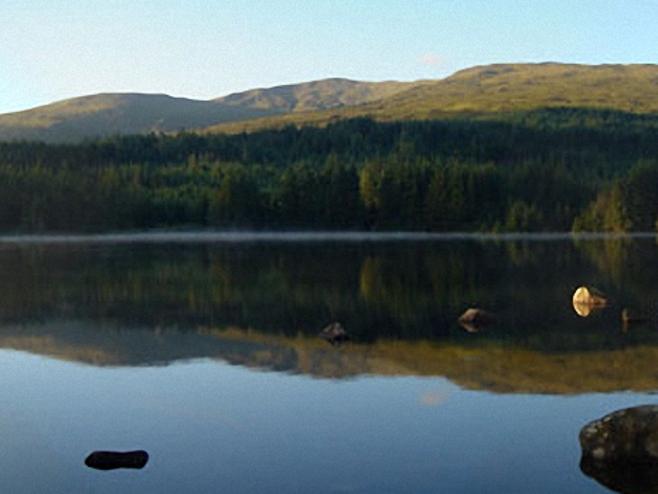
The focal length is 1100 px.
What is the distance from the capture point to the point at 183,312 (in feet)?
158

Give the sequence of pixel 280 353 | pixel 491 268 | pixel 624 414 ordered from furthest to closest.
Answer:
pixel 491 268, pixel 280 353, pixel 624 414

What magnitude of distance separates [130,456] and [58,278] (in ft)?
176

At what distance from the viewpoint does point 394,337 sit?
38745 millimetres

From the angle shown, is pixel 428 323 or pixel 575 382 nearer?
pixel 575 382

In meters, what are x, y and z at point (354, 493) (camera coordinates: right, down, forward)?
(0.35, 3.83, 17.55)

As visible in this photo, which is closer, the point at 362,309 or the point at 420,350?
the point at 420,350

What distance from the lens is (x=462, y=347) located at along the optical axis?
36.2m

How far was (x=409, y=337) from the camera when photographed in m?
38.8

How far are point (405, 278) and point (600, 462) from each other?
166ft

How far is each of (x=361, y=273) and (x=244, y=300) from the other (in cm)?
2213

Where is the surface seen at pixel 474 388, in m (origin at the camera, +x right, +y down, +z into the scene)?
(3.43, 3.44, 27.97)

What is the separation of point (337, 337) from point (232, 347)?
155 inches

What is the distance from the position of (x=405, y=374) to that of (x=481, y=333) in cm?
1064

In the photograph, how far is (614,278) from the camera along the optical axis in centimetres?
6971

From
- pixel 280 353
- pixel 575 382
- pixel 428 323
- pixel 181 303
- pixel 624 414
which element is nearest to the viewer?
pixel 624 414

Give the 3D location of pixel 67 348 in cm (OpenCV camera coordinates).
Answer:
(-857, 336, 3531)

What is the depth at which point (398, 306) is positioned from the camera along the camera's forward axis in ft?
168

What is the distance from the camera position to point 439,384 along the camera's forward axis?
1124 inches

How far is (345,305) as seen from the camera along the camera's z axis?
51.6 metres

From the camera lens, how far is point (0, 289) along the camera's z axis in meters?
61.5

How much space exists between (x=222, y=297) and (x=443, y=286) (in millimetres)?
13698

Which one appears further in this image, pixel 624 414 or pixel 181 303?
pixel 181 303
